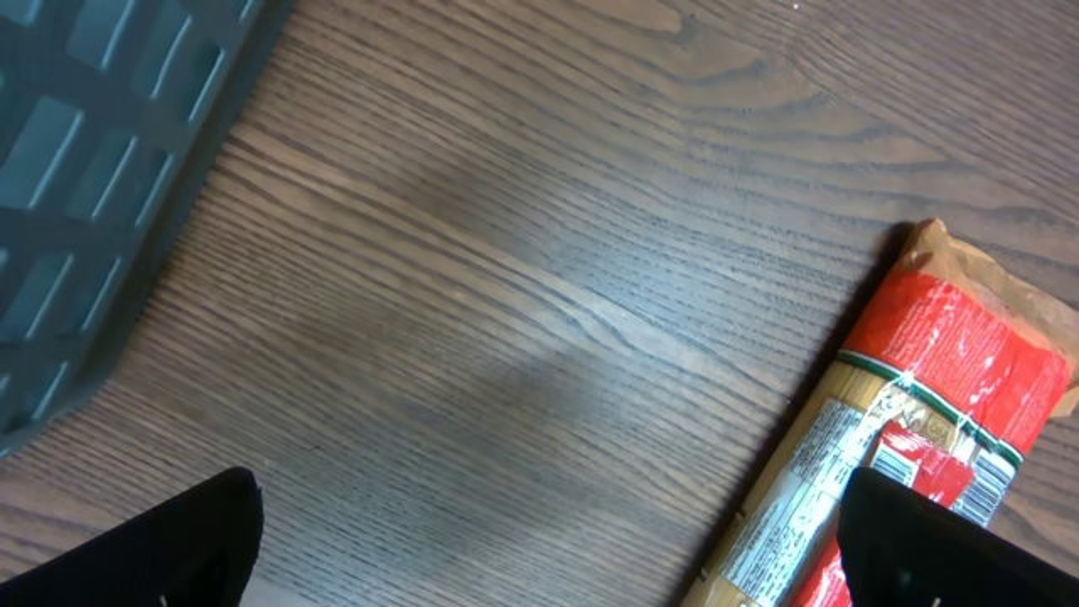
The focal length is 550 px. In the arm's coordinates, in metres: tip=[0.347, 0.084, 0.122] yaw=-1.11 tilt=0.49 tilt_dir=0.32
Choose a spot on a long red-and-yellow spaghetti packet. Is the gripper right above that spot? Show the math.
Long red-and-yellow spaghetti packet: pixel (912, 456)
Spot straight below the gripper: (515, 395)
Offset right in the picture: about 0.143 m
Offset up in the picture: about -0.017 m
Picture right, in the arm's axes = (cos(yaw), sin(yaw)) = (cos(-1.11), sin(-1.11)) = (0.445, -0.896)
Picture up, in the arm's axes = (-sin(yaw), cos(yaw)) = (0.896, 0.445)
Move = offset right * picture right + offset up * picture up = 0.143 * (0.445, -0.896) + (-0.017) * (0.896, 0.445) = (0.048, -0.136) m
New position = tip + move = (0.347, 0.084) + (0.048, -0.136) = (0.395, -0.052) m
Distance to move = sqrt(0.048^2 + (-0.136)^2) = 0.144 m
Lined up (within 0.02 m)? 0.144 >= 0.02, so no
